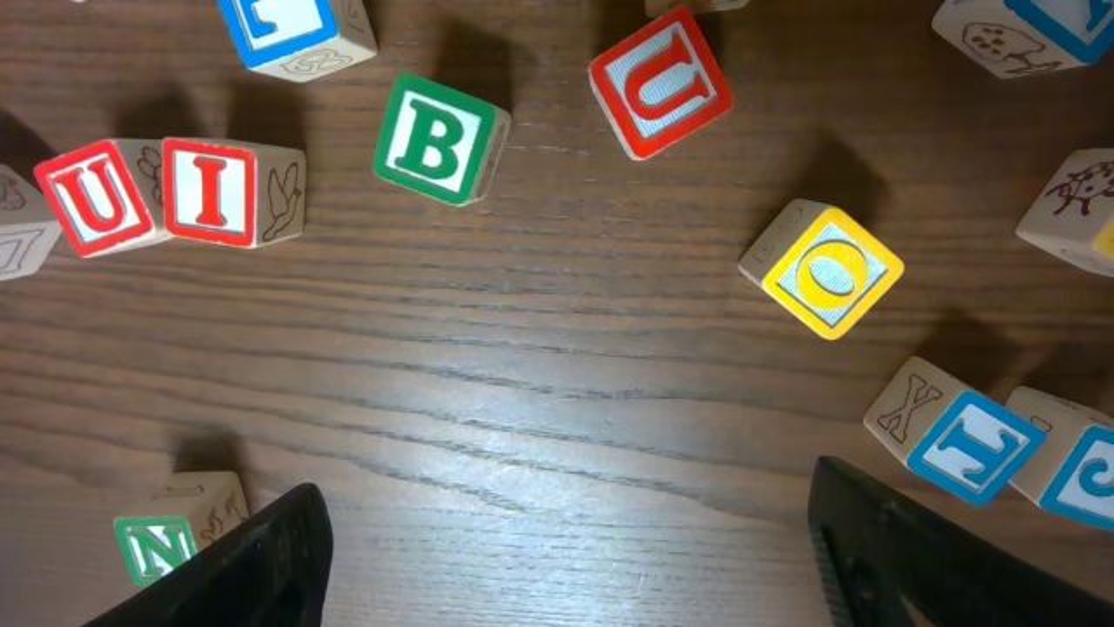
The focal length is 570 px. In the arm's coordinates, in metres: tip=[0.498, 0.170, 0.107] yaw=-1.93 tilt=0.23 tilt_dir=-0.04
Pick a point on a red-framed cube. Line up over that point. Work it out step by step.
Red-framed cube: at (234, 182)
Where the gripper would land: (575, 343)
Gap right in the picture ≈ -0.100 m
Gap up in the picture ≈ 0.056 m
Picture right, in the arm's axes = (cos(yaw), sin(yaw)) = (cos(-1.93), sin(-1.93)) = (-0.352, -0.936)
Picture up, in the arm's axes = (-sin(yaw), cos(yaw)) = (0.936, -0.352)
Move = gap right × picture right + gap up × picture up = -0.100 × (-0.352, -0.936) + 0.056 × (0.936, -0.352) = (0.088, 0.074) m
Target = tip + move = (0.498, 0.170) + (0.088, 0.074) = (0.586, 0.244) m
Length of the move = √(0.088² + 0.074²) = 0.115 m
Lined up before the move (within 0.02 m)? 0.115 ≥ 0.02, so no
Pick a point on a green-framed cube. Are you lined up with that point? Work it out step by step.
Green-framed cube: at (442, 138)
Where the gripper would land: (575, 343)
Gap right in the picture ≈ -0.036 m
Gap up in the picture ≈ 0.069 m
Picture right, in the arm's axes = (cos(yaw), sin(yaw)) = (cos(-1.93), sin(-1.93)) = (-0.352, -0.936)
Picture up, in the arm's axes = (-sin(yaw), cos(yaw)) = (0.936, -0.352)
Move = gap right × picture right + gap up × picture up = -0.036 × (-0.352, -0.936) + 0.069 × (0.936, -0.352) = (0.077, 0.009) m
Target = tip + move = (0.498, 0.170) + (0.077, 0.009) = (0.575, 0.179) m
Length of the move = √(0.077² + 0.009²) = 0.078 m
Lined up (within 0.02 m)? 0.078 ≥ 0.02, so no
